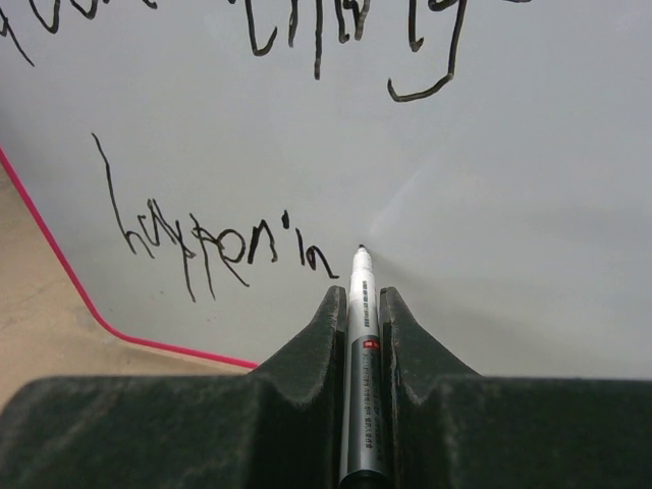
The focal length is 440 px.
1. Check whether the point at (309, 36) lies at a greater depth than the silver marker at (362, 346). Answer yes or no.
yes
2. Check whether the point at (532, 62) lies at a greater depth than the point at (70, 202). Answer yes or no.
no
3. Check whether the point at (580, 347) lies at a greater depth than the point at (7, 222). Answer yes or no.
no
4. Check whether the point at (395, 299) lies at a greater depth than the point at (249, 140). Answer yes or no.
no
5. how far between the silver marker at (362, 346) and the point at (70, 202)
Report lengths in cm. No need to be exact. Reply in plain English.
Approximately 23 cm.
6. In three-dimensional space, how far apart are the point at (7, 222) and the point at (309, 36)? Report lengths in cm. No need to be exact. Reply in plain English.
Best guess: 46 cm.
7. What distance separates the point at (580, 347) from the point at (395, 299)? Report lengths in cm. No need to be exact. Reply in plain English.
Roughly 11 cm in a straight line.
8. Could you tell me how far apart the point at (532, 62) and the point at (249, 140) really are? Report lengths in cm. No need to be exact. Reply in plain English.
approx 12 cm
